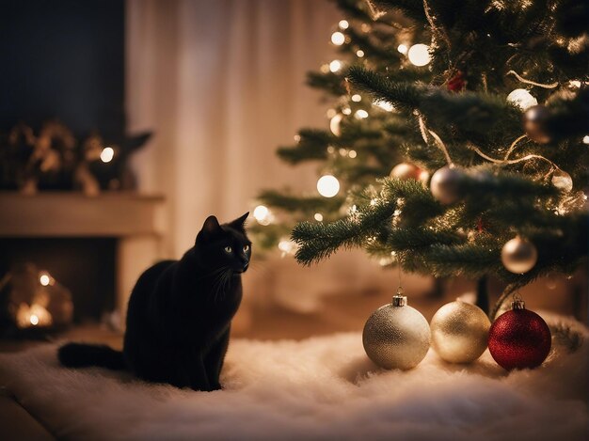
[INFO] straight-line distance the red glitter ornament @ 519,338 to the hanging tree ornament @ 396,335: 0.7 ft
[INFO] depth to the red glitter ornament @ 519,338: 5.3 ft
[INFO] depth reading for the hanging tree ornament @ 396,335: 5.5 ft
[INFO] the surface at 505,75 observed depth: 5.7 ft
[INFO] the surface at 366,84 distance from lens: 5.2 ft
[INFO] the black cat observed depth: 5.4 ft
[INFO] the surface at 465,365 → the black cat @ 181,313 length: 1.8 ft
